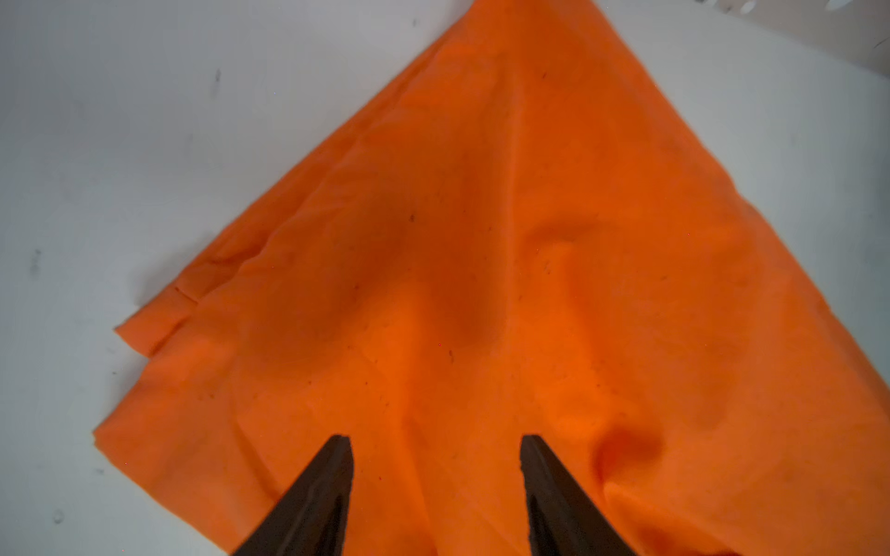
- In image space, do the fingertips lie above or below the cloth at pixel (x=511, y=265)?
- The fingertips appear below the cloth at pixel (x=511, y=265) in the camera image.
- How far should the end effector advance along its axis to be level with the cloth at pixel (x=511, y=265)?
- It's 3 inches.
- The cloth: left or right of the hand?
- Should be right.
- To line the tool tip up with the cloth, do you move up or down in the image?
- Needs to go up.
